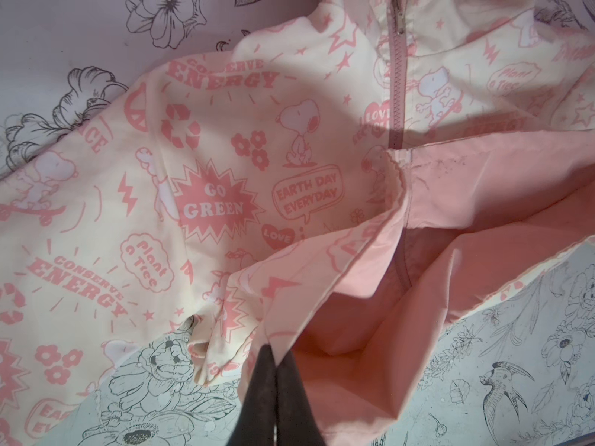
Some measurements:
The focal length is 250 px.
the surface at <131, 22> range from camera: 16.4 cm.
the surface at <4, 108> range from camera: 15.0 cm.
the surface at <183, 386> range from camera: 23.1 cm.
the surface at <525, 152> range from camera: 24.0 cm.
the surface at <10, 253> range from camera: 16.4 cm.
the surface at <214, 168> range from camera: 18.9 cm.
